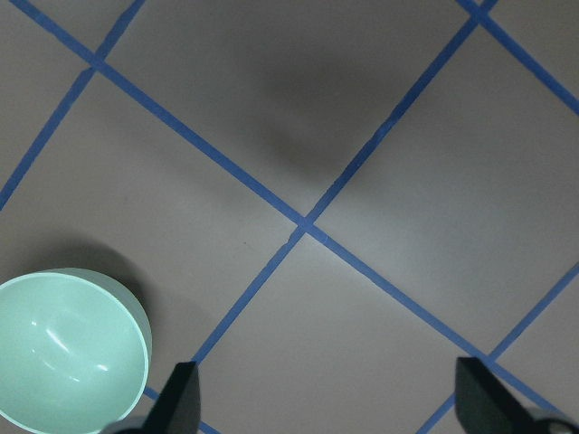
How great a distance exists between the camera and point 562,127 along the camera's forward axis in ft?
1.253

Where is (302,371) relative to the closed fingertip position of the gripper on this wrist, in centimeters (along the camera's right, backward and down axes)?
(-0.2, -26.2, 9.6)

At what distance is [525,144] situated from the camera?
38.4cm

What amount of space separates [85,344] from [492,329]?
0.399 m

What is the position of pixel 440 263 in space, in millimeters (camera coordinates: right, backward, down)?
(143, -404, 43)

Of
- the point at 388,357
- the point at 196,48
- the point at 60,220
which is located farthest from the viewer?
the point at 388,357

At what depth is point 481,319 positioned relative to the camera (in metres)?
0.415

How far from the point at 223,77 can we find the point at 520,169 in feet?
0.933

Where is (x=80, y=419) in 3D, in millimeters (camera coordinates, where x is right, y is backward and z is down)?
(-190, -375, 180)

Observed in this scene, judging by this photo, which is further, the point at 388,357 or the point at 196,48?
the point at 388,357

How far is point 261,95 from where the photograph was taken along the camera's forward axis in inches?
14.65

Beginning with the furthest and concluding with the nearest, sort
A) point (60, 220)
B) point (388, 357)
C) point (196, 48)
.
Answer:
point (388, 357) → point (60, 220) → point (196, 48)

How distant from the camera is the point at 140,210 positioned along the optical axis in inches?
15.29

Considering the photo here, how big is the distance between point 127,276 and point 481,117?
36.1cm

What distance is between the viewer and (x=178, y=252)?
397 millimetres

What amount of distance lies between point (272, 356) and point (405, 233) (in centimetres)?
17.8

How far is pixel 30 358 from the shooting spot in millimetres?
386

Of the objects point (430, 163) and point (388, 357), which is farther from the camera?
point (388, 357)

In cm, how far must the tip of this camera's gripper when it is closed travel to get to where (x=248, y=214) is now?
24.5

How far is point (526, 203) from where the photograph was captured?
394 millimetres

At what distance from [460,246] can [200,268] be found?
9.79 inches

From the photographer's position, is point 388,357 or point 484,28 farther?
point 388,357

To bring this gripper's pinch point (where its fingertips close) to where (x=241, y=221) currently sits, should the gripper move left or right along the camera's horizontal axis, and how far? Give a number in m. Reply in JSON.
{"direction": "left", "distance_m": 0.060}

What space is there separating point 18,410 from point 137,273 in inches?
5.93

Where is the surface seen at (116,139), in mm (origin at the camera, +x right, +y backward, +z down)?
(-157, -376, -71)

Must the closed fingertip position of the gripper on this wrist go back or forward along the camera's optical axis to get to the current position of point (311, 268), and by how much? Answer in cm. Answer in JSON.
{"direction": "forward", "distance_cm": 24.2}

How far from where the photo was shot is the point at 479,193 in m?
0.392
